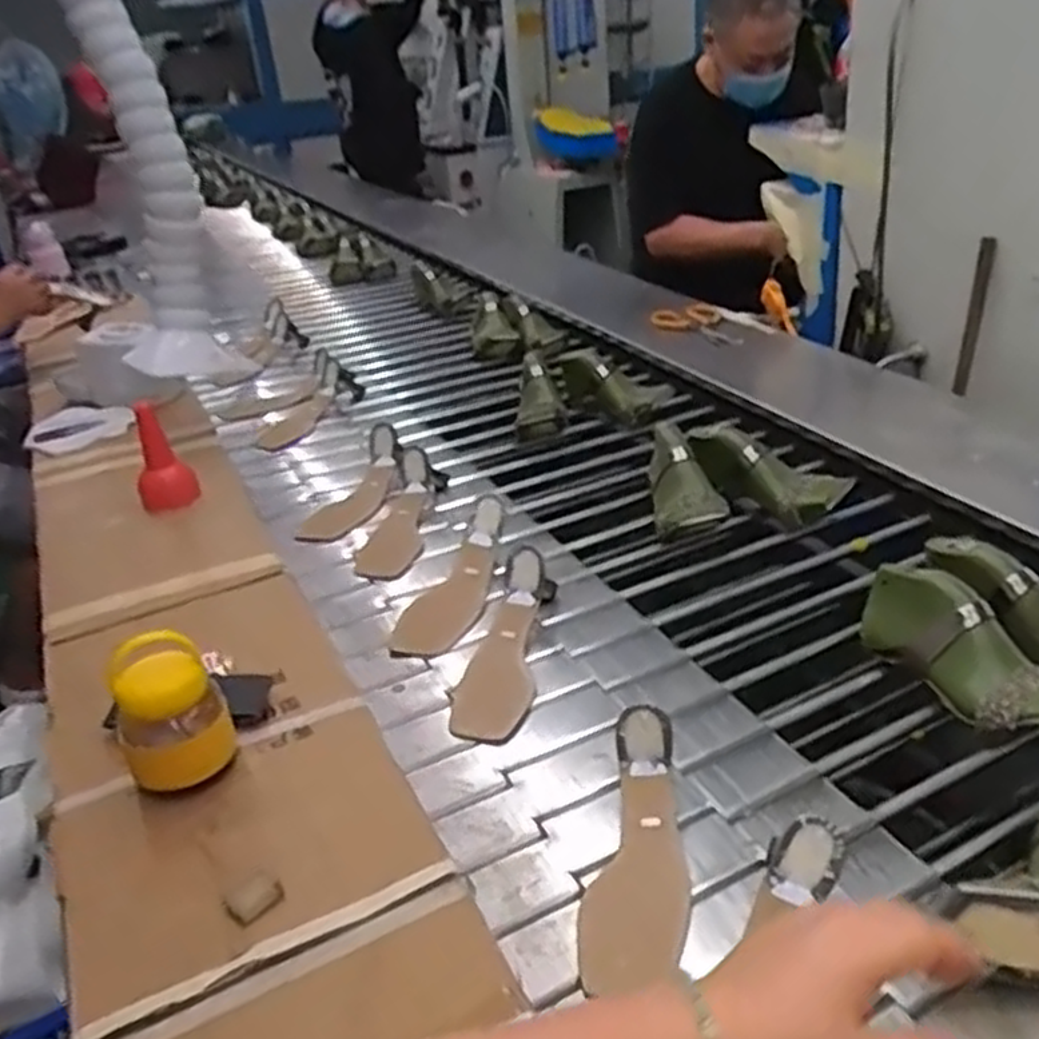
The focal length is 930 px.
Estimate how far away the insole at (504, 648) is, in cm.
91.4
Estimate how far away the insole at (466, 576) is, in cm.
102.8
